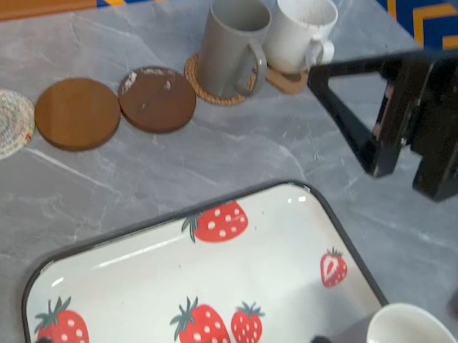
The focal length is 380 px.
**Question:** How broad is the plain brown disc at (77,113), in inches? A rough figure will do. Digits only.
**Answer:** 4

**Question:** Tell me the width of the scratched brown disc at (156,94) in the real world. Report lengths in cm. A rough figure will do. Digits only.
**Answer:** 11

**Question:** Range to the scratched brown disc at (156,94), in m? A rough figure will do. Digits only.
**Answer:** 0.53

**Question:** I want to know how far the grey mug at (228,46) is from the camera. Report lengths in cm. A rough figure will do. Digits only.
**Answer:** 48

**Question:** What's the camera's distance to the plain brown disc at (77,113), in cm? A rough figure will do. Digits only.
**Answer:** 50

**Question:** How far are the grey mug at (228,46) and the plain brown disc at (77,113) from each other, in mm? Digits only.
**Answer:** 210

